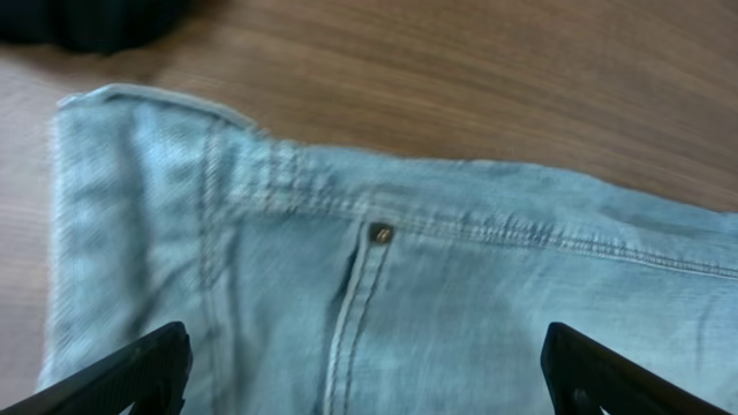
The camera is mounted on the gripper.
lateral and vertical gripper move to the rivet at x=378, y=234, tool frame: Right: 0.5 centimeters, then down: 2.3 centimeters.
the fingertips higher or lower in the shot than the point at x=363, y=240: Lower.
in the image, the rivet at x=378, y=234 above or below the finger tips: Above.
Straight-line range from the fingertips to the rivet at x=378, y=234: 9.7 centimeters.
